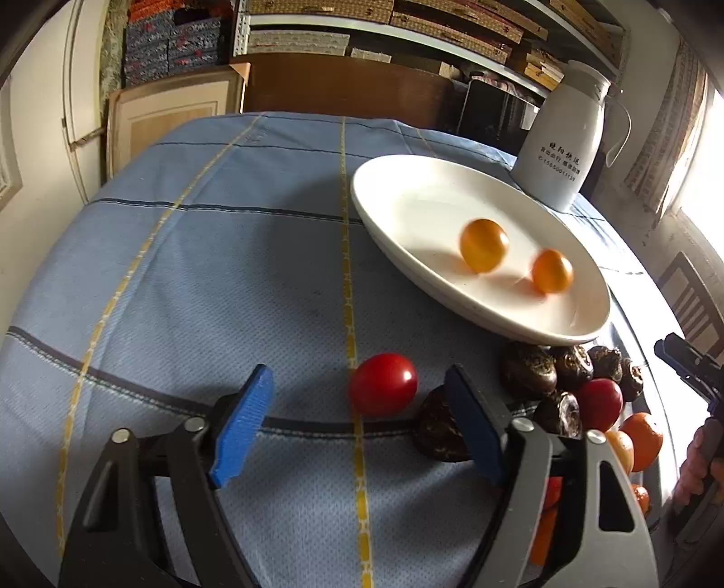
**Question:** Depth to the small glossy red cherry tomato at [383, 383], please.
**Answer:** about 114 mm

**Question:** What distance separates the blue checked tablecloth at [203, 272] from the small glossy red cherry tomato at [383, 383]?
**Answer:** about 133 mm

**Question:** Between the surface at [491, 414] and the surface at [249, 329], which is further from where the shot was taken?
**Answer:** the surface at [249, 329]

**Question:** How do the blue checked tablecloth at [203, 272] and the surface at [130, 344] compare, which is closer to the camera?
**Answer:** the surface at [130, 344]

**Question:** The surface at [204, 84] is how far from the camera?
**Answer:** about 685 mm

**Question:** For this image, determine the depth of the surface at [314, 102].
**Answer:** about 872 mm

